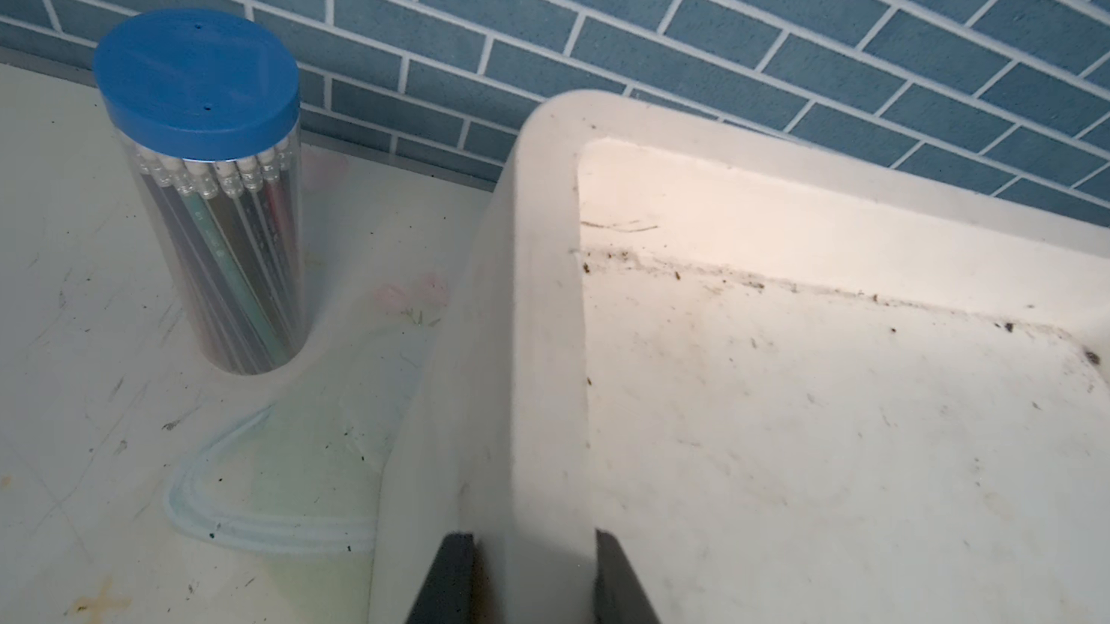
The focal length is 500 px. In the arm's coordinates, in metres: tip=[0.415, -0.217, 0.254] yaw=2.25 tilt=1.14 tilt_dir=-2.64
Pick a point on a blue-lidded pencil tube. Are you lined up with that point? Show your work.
Blue-lidded pencil tube: pixel (196, 76)
Going straight down, the gripper lands at: (528, 540)
Error right in the image ~ -0.114 m
Error up in the image ~ 0.147 m
Image right, in the arm's axes = (cos(yaw), sin(yaw)) = (cos(2.25), sin(2.25)) = (-0.628, 0.778)
Image up, in the arm's axes = (-sin(yaw), cos(yaw)) = (-0.778, -0.628)
Move = error right * image right + error up * image up = -0.114 * (-0.628, 0.778) + 0.147 * (-0.778, -0.628) = (-0.043, -0.181) m
New position = tip + move = (0.415, -0.217) + (-0.043, -0.181) = (0.372, -0.398) m
Length of the move = sqrt((-0.043)**2 + (-0.181)**2) = 0.186 m
Lined up (within 0.02 m)? 0.186 >= 0.02, so no
